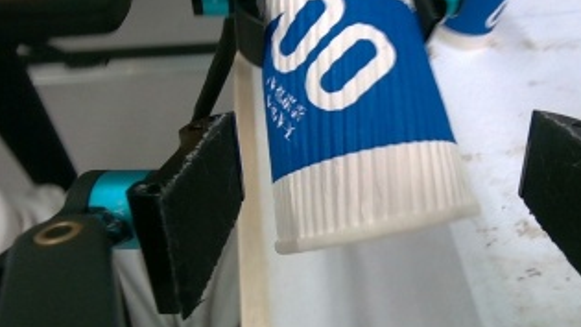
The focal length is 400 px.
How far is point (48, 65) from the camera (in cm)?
144.9
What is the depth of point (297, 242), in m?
0.11
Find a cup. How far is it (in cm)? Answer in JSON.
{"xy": [371, 180], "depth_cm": 10.5}
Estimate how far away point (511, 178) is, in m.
0.30
